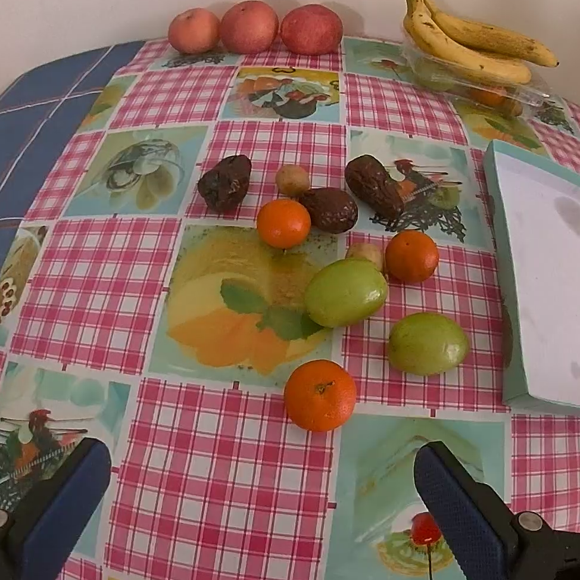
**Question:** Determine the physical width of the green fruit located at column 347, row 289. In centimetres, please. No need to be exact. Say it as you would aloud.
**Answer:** five centimetres

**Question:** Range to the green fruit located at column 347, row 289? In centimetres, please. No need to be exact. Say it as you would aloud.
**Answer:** twenty centimetres

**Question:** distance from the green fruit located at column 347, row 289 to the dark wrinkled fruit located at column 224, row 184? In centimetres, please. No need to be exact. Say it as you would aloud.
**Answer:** twelve centimetres

